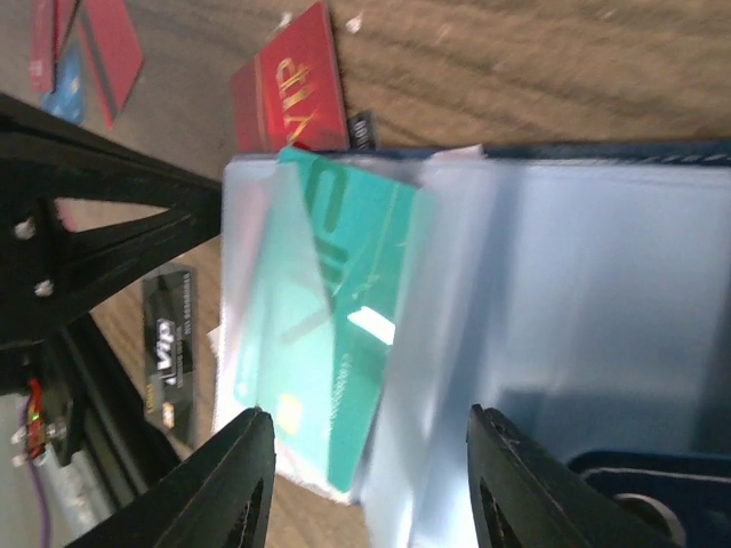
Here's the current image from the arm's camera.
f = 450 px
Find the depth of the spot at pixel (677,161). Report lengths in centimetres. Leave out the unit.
8

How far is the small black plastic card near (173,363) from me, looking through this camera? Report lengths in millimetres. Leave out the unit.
213

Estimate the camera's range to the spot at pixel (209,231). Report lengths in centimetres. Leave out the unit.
16

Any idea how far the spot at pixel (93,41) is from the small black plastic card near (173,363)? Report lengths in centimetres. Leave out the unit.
20

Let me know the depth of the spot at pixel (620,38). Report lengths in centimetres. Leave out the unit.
8

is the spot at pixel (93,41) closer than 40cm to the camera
yes

